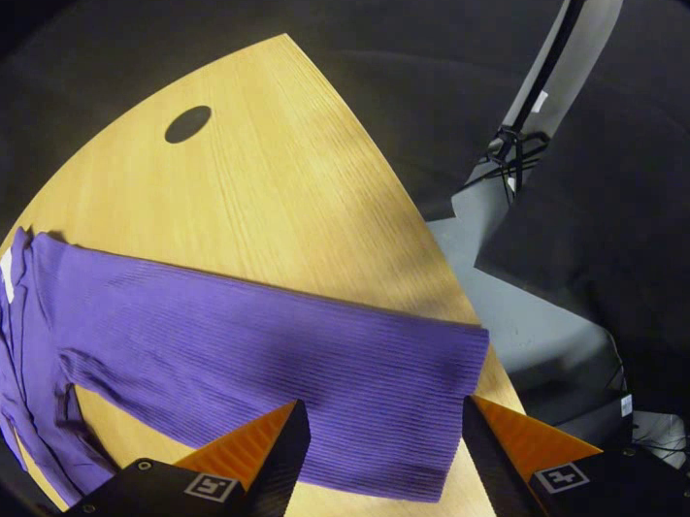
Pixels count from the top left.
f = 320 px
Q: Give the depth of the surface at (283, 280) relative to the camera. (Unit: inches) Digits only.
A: 7.5
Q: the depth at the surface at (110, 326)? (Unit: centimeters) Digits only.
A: 19.7
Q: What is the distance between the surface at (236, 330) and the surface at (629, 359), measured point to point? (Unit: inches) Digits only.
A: 41.2
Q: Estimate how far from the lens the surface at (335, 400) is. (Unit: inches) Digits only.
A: 6.3
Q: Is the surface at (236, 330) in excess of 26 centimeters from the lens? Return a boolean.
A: False
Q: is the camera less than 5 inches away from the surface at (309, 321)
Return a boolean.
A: False
